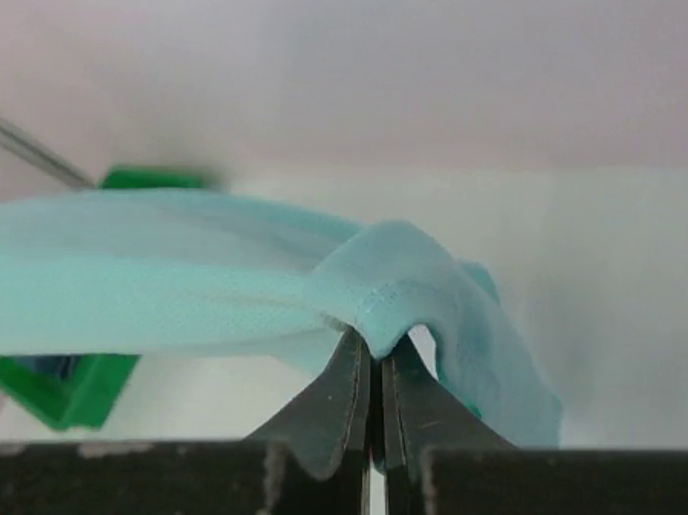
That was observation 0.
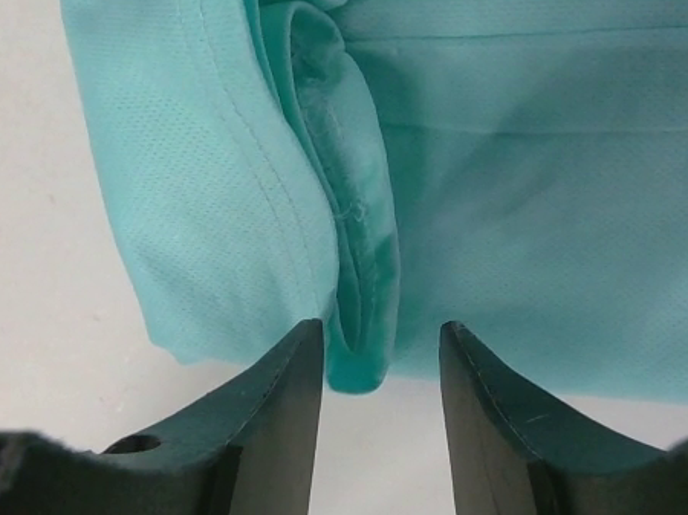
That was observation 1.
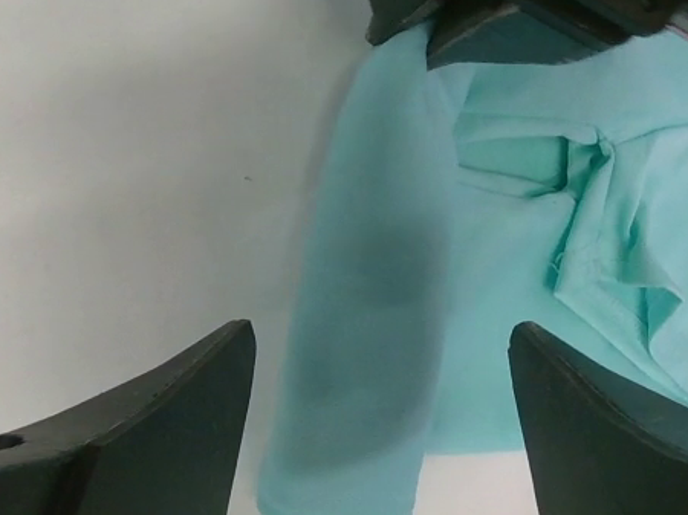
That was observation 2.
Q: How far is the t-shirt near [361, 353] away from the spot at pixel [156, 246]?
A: 6.6 cm or so.
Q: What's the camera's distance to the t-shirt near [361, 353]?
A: It's about 16.8 cm away.
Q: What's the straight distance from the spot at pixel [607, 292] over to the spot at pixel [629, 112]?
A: approx 6.9 cm
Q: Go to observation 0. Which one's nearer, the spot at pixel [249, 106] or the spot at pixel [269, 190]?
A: Looks like the spot at pixel [249, 106].
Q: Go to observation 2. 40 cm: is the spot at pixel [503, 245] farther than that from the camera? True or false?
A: False
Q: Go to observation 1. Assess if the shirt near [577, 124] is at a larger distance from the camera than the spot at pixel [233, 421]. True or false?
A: True
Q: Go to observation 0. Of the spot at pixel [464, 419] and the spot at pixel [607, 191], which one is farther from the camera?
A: The spot at pixel [607, 191], by depth.
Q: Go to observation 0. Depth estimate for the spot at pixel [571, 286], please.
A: That's 56.5 cm.
